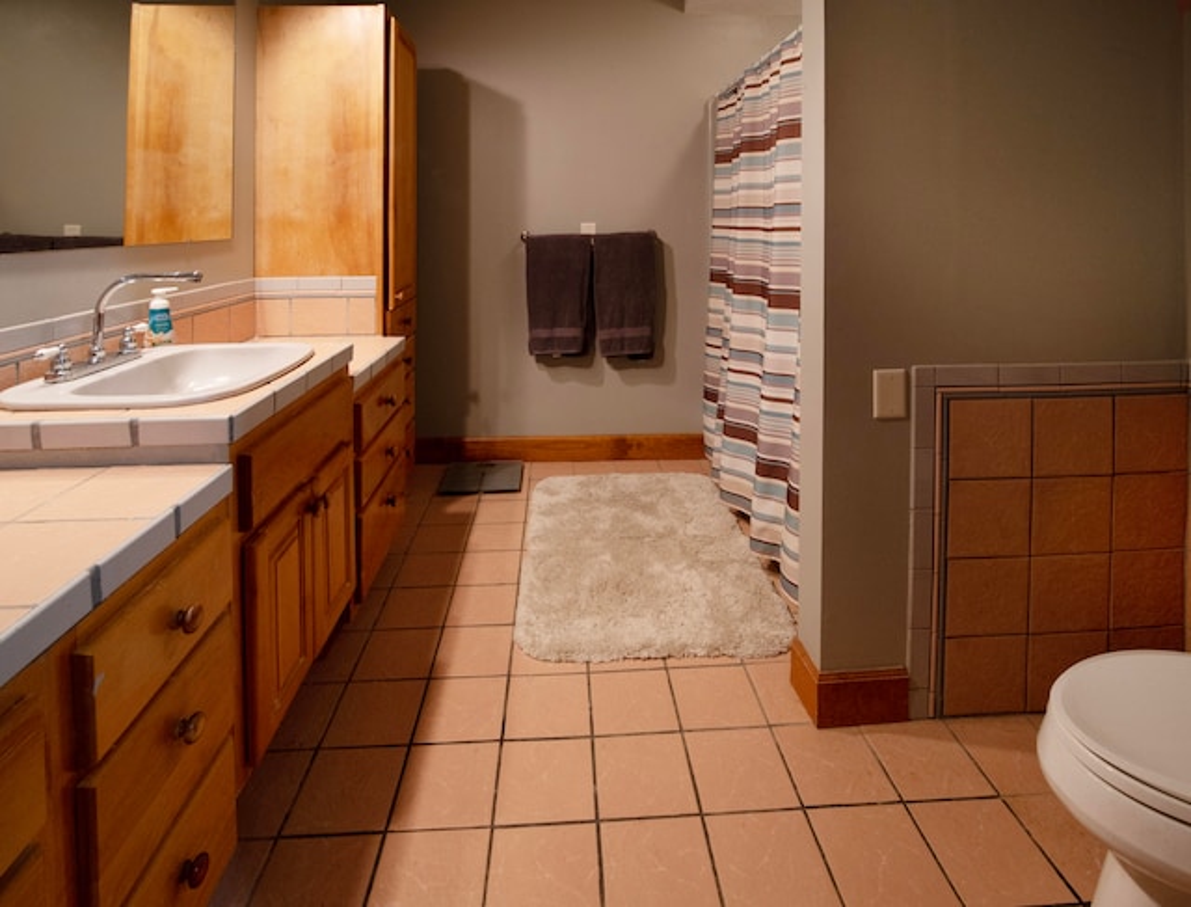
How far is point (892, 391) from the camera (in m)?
1.940
